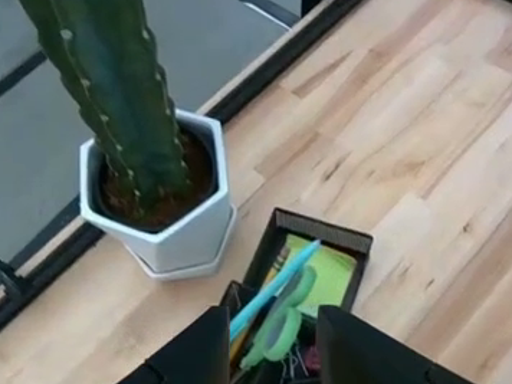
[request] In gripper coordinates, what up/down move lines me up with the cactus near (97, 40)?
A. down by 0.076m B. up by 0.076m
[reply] B
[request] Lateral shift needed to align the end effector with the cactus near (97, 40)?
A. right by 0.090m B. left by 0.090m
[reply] B
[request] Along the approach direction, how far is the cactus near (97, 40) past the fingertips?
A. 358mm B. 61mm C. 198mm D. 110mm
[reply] C
